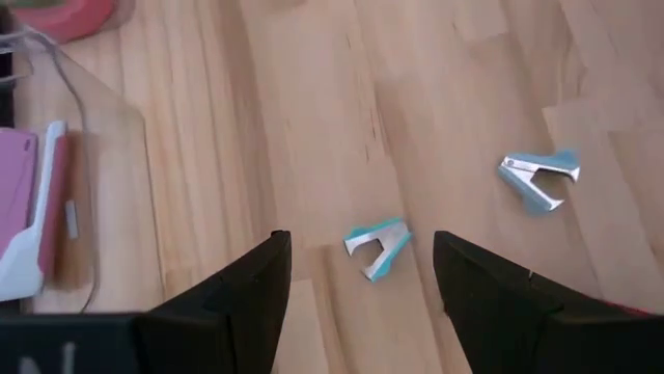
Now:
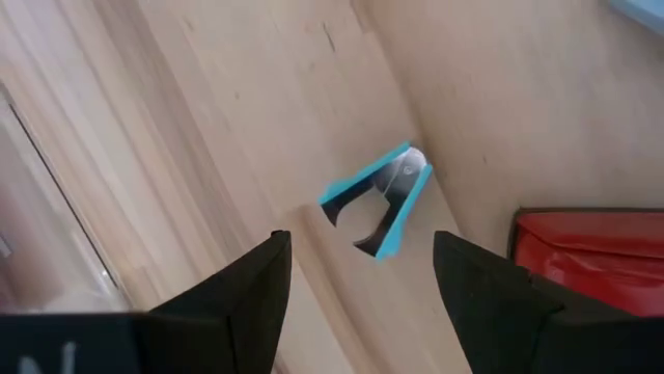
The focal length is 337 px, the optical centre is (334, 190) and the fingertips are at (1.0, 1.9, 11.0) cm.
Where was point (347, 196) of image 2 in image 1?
[360, 239]
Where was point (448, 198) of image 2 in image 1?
[416, 257]
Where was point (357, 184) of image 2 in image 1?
[367, 232]
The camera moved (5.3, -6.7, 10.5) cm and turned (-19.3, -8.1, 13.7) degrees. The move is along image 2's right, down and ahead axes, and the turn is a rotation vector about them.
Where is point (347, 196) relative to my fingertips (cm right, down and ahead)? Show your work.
Match in image 1: (360, 239)
Lens distortion: small
Corrected for the turn = (360, 239) rotated by (19.3, 8.1, -13.7) degrees = (407, 111)
Shift in y = 111 − 196 = -85 px
Pixels from centre = 111 − 190 = -79 px
Depth = (focal length × move down − pixels from centre × move ahead) / shift = (337 × (-6.7) − (-79) × 10.5) / (-85) = (-2257.9 − (-829.5)) / (-85) = -1428.4 / (-85) = 16.8 cm
Right of the camera = (x − centre x) × depth / focal length = (347 − 334) × 16.8 / 337 = 0.6 cm
Down from the camera = (y − centre y) × depth / focal length = (196 − 190) × 16.8 / 337 = 0.3 cm
From the fingertips = (right, down, depth) − fingertips = (0.6, 0.3, 16.8) − (1.0, 1.9, 11.0) = (-0.4, -1.6, 5.8) cm
Is that point where the fingertips would close? no
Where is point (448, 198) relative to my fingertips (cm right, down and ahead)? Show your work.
Match in image 1: (416, 257)
Lens distortion: small
Corrected for the turn = (416, 257) rotated by (19.3, 8.1, -13.7) degrees = (469, 115)
Shift in y = 115 − 198 = -83 px
Pixels from centre = 115 − 190 = -75 px
Depth = (focal length × move down − pixels from centre × move ahead) / shift = (337 × (-6.7) − (-75) × 10.5) / (-83) = (-2257.9 − (-787.5)) / (-83) = -1470.4 / (-83) = 17.7 cm
Right of the camera = (x − centre x) × depth / focal length = (448 − 334) × 17.7 / 337 = 6.0 cm
Down from the camera = (y − centre y) × depth / focal length = (198 − 190) × 17.7 / 337 = 0.4 cm
From the fingertips = (right, down, depth) − fingertips = (6.0, 0.4, 17.7) − (1.0, 1.9, 11.0) = (5.0, -1.5, 6.7) cm
Is that point where the fingertips would close? no
